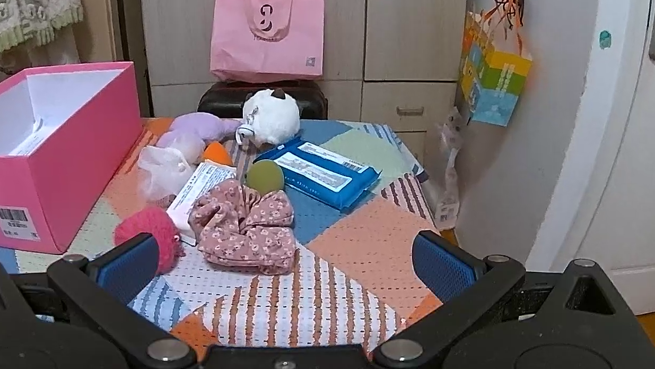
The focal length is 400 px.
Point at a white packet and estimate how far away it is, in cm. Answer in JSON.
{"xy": [201, 190], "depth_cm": 38.2}
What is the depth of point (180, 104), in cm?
127.9
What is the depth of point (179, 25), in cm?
116.2
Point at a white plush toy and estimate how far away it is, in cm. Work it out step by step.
Pixel: (272, 117)
Opposite edges: (242, 117), (299, 117)
Size in pixels = 299 - 242 = 57 px
Physical size ≈ 7.4 cm
Depth = focal length · physical size / size in pixels = 400 · 7.4 / 57 = 51.9 cm
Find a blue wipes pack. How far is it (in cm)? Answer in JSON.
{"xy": [323, 175], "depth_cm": 43.0}
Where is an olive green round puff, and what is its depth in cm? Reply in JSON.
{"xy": [264, 178], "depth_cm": 40.5}
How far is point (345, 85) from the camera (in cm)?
126.7
